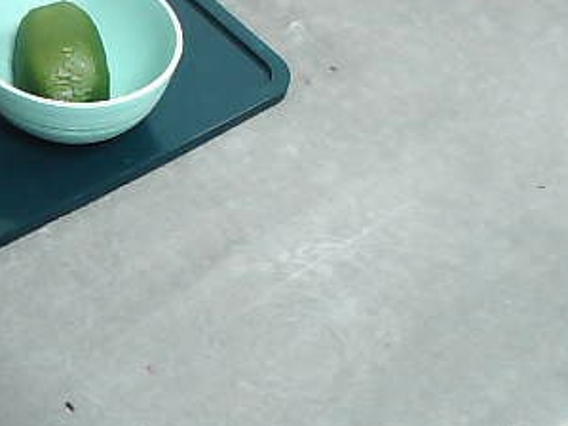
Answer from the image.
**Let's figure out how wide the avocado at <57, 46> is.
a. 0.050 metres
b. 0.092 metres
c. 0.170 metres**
a

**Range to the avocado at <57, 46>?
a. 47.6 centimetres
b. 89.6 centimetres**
a

